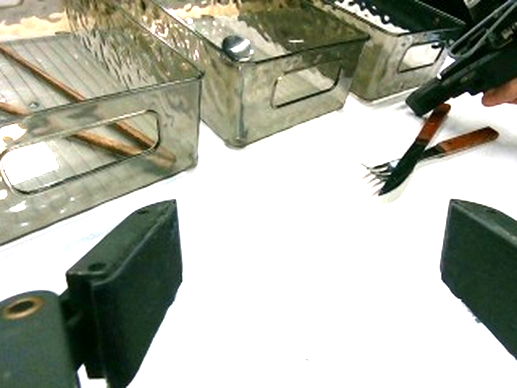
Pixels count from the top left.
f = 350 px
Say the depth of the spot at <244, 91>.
approximately 255 mm
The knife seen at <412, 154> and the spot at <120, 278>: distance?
approximately 300 mm
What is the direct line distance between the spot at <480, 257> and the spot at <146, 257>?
approximately 77 mm
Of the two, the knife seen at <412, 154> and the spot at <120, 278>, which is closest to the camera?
the spot at <120, 278>
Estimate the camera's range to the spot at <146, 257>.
approximately 78 mm
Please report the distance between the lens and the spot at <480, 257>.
approximately 79 mm
